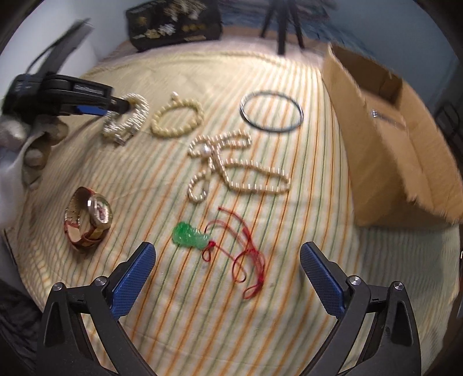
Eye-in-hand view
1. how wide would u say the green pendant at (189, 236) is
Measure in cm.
1.7 centimeters.
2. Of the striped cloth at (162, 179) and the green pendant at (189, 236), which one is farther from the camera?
The striped cloth.
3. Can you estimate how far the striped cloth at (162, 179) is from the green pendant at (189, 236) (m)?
0.056 meters.
